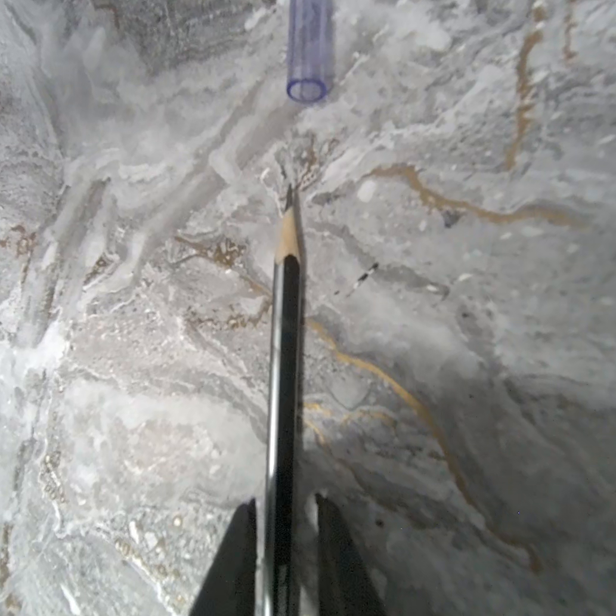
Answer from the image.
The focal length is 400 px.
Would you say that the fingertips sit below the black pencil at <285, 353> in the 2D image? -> Yes.
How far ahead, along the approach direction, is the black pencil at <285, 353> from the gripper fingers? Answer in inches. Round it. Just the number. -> 1
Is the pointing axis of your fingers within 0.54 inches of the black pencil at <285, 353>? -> No.
